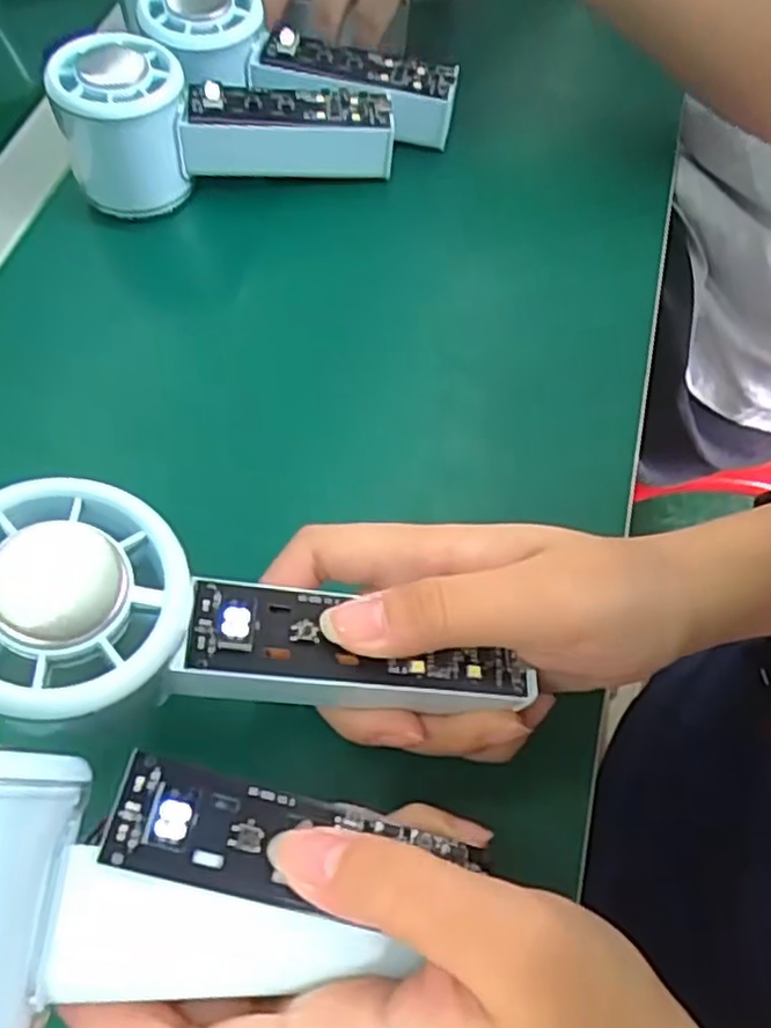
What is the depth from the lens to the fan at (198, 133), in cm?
36.5
